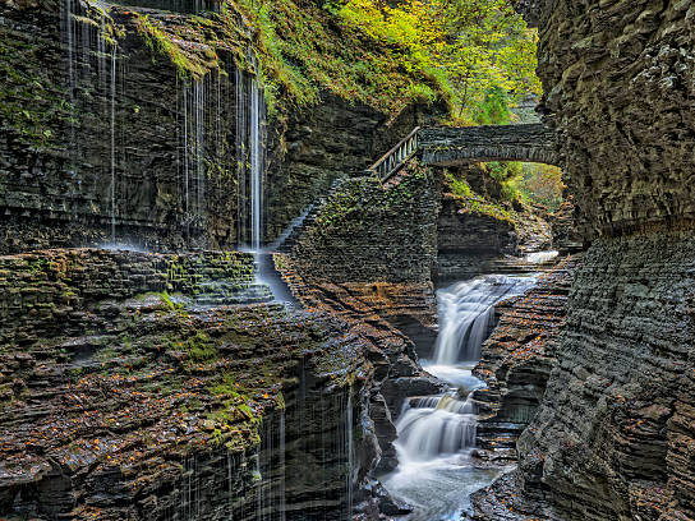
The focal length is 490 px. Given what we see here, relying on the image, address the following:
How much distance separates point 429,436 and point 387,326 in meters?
4.77

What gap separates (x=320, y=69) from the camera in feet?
61.0

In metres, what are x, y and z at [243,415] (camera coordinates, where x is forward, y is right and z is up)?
(7.28, -1.54, -2.29)

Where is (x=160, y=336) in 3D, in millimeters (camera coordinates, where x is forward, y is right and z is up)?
(7648, -2899, -1177)

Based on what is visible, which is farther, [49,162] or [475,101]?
[475,101]

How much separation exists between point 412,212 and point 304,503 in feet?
42.4

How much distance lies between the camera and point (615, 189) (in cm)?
738

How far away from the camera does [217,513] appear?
6.84 m

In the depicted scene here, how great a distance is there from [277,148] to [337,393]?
9.51 metres

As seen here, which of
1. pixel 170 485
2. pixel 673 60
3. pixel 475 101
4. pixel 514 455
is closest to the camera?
pixel 673 60

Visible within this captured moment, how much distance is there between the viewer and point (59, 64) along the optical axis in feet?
31.8

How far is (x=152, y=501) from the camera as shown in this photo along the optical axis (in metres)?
6.05

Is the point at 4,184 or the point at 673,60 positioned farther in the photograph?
the point at 4,184

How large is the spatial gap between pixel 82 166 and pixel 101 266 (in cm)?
348

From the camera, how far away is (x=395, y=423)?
1279 cm

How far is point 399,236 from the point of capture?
18.9 m

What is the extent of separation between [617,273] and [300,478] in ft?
19.6

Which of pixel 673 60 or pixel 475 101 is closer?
pixel 673 60

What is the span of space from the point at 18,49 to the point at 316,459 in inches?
363

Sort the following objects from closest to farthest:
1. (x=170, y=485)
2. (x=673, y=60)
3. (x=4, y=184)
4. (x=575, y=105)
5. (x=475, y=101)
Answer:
1. (x=673, y=60)
2. (x=170, y=485)
3. (x=575, y=105)
4. (x=4, y=184)
5. (x=475, y=101)

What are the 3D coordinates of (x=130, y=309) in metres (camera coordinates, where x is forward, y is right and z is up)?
(7.70, -3.37, -0.77)

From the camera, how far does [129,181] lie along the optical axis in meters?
10.9

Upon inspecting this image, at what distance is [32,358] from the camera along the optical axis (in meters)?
6.57
